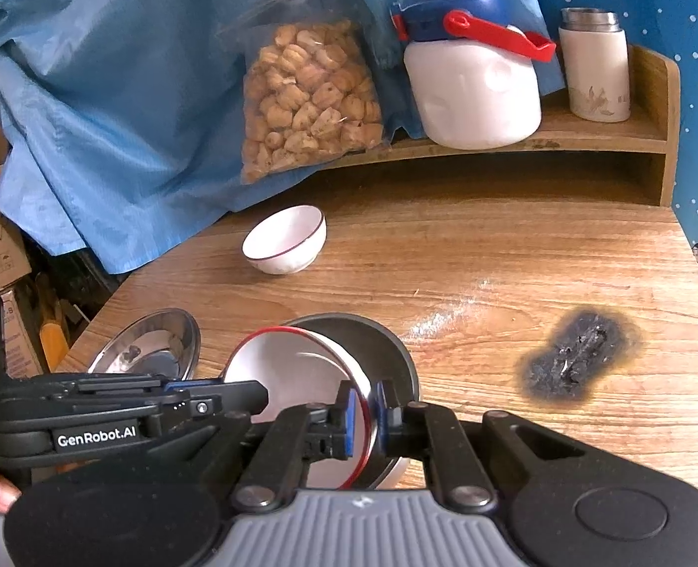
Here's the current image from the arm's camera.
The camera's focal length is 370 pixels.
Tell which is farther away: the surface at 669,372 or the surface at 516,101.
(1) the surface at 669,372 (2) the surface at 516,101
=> (2) the surface at 516,101
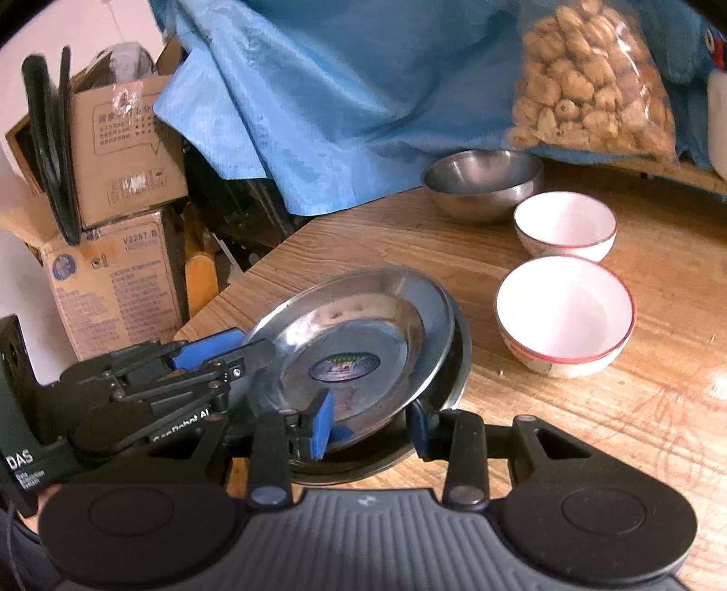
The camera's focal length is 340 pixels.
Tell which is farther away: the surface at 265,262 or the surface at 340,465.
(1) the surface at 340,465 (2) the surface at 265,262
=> (2) the surface at 265,262
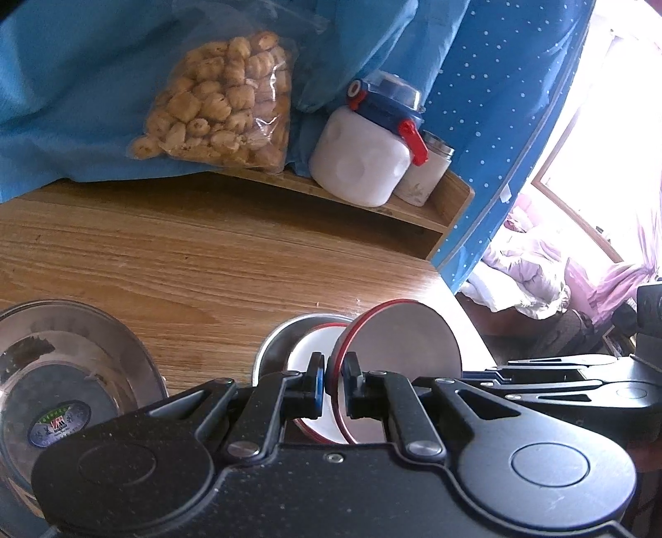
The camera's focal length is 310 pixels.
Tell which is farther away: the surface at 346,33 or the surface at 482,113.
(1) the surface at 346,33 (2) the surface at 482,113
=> (2) the surface at 482,113
